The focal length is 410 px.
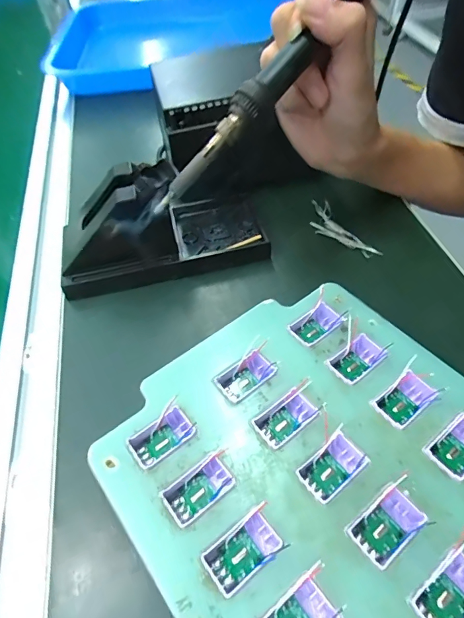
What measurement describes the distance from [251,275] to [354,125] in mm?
126

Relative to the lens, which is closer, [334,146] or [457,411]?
[457,411]

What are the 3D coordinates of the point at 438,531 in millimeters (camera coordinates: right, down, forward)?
(89, 96, 175)

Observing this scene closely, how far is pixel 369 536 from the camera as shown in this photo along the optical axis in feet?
0.595

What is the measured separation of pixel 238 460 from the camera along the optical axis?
19.8 cm

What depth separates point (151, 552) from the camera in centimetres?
17.5

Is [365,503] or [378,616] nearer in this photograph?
[378,616]

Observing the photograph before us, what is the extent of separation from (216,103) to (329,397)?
234mm

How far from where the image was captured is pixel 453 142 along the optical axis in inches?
13.78

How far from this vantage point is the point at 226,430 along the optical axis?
0.681 ft

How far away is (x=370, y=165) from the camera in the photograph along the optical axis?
304 mm

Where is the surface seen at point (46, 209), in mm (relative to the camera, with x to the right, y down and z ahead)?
(-181, -97, 397)

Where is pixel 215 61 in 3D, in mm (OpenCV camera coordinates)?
(-15, -224, 367)

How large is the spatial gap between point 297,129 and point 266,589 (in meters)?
0.278

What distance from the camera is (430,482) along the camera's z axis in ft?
0.615

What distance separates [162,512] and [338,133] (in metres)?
0.243

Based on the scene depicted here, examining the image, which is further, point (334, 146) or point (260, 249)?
point (260, 249)

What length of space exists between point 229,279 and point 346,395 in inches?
5.49

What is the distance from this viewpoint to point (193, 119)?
1.035 feet

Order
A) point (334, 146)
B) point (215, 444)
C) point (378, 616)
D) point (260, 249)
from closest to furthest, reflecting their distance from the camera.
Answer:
point (378, 616), point (215, 444), point (334, 146), point (260, 249)

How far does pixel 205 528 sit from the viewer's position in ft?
0.587

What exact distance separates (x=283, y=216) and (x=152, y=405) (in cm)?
20.1

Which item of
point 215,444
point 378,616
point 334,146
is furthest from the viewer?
point 334,146
